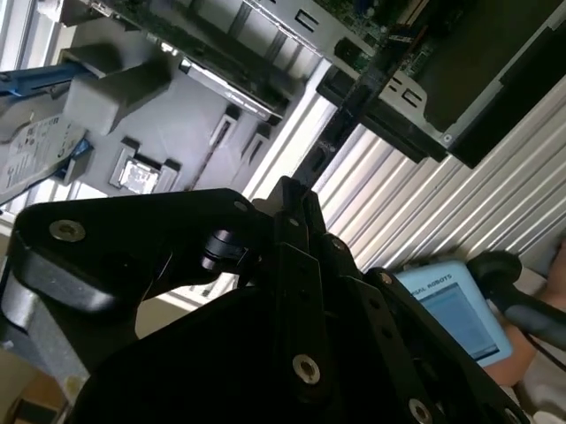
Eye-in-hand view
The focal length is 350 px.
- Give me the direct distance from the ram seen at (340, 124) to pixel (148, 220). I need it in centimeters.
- 9 cm.
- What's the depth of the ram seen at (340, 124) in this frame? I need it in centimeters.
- 15 cm.
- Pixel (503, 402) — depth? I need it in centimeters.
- 8 cm.
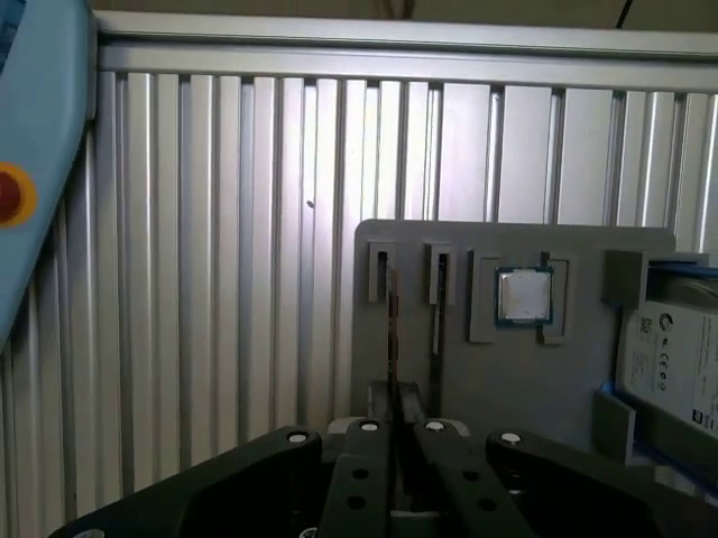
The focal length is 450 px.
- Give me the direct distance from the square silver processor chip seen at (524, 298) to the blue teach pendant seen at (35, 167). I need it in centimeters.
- 30 cm.
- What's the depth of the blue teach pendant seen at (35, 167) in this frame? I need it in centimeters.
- 25 cm.
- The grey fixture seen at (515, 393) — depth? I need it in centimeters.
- 29 cm.
